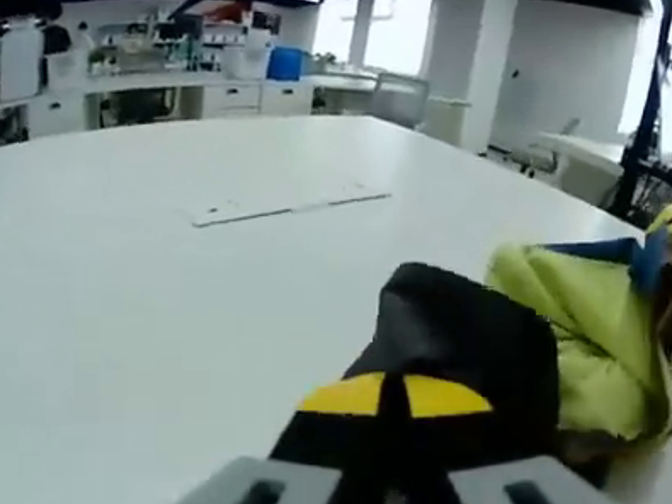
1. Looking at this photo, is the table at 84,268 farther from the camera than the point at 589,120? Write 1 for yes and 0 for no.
0
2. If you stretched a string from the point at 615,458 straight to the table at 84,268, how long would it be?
1.5 feet
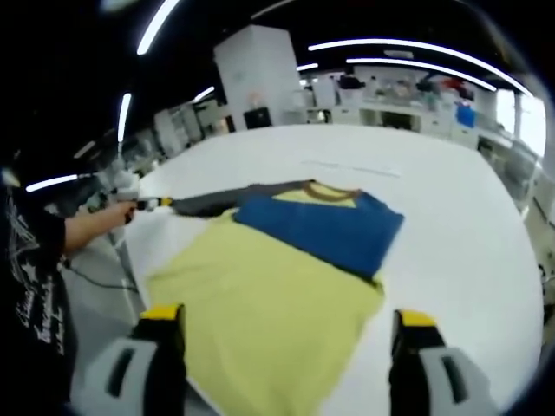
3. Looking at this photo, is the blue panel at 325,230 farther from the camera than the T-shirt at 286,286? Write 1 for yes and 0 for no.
1
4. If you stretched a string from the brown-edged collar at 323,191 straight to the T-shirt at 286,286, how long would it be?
0.8 feet
